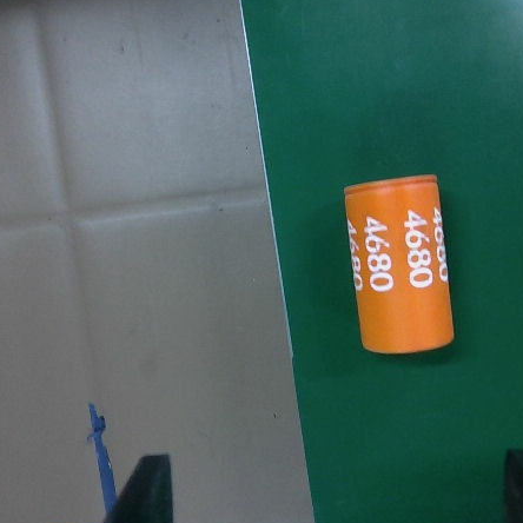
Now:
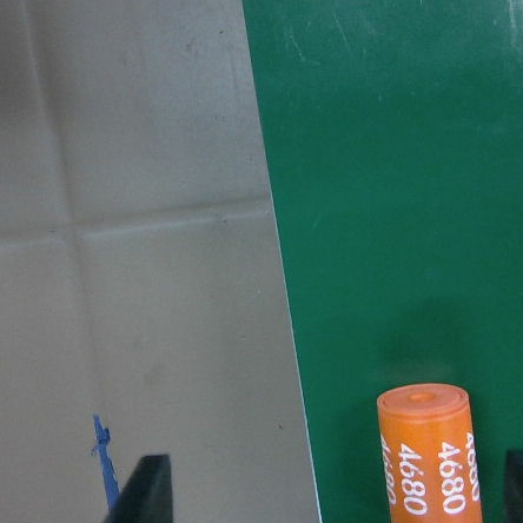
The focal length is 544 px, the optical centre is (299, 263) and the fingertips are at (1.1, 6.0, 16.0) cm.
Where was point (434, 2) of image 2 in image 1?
out of view
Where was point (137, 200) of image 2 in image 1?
[134, 189]
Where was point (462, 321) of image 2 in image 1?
[457, 313]
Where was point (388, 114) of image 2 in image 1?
[382, 101]
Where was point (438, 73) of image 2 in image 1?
[433, 60]
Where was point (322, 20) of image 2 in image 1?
[320, 2]
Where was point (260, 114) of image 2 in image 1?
[257, 102]
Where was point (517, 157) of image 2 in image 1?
[510, 146]
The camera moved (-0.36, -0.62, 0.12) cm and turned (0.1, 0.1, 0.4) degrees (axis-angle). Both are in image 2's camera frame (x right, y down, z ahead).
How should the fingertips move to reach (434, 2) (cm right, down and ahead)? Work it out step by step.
Same point in image 1: out of view, so can't triangulate
Depth ~ 27.3 cm
Right of the camera = (x - centre x) * depth / focal length = (434 - 299) * 27.3 / 544 = 6.8 cm
Down from the camera = (y - centre y) * depth / focal length = (2 - 263) * 27.3 / 544 = -13.1 cm
Offset = (right, down, depth) - fingertips = (6.8, -13.1, 27.3) - (1.1, 6.0, 16.0) = (5.7, -19.1, 11.3) cm
Between the fingers? no
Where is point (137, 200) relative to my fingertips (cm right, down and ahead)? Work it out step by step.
Same point in image 1: (134, 189)
Lens distortion: small
With the camera's turn undone = (134, 189) rotated by (-0.1, -0.1, -0.4) degrees = (132, 191)
Disparity in y = 191 - 200 = -9 px, too small to triangulate
Depth ~ 37.4 cm
Right of the camera = (x - centre x) * depth / focal length = (137 - 299) * 37.4 / 544 = -11.1 cm
Down from the camera = (y - centre y) * depth / focal length = (200 - 263) * 37.4 / 544 = -4.3 cm
Offset = (right, down, depth) - fingertips = (-11.1, -4.3, 37.4) - (1.1, 6.0, 16.0) = (-12.2, -10.3, 21.4) cm
Between the fingers? no
